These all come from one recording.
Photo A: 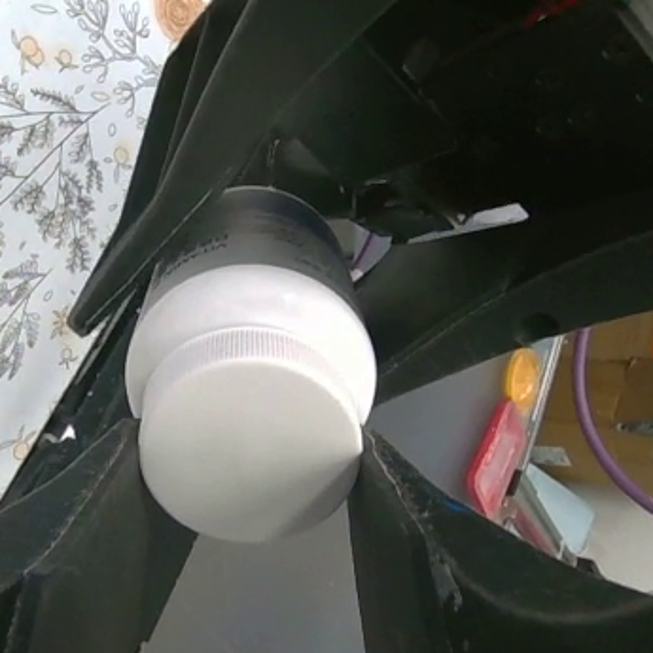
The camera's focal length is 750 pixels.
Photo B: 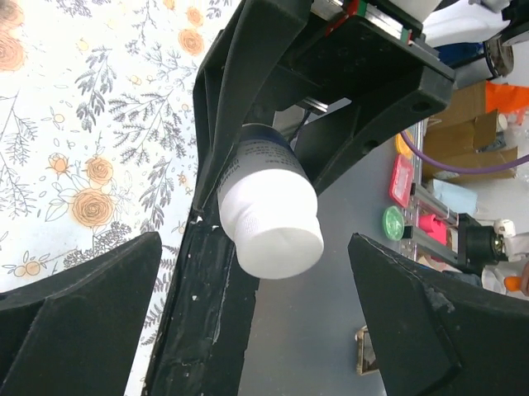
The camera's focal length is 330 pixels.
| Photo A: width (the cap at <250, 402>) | 3.8 cm |
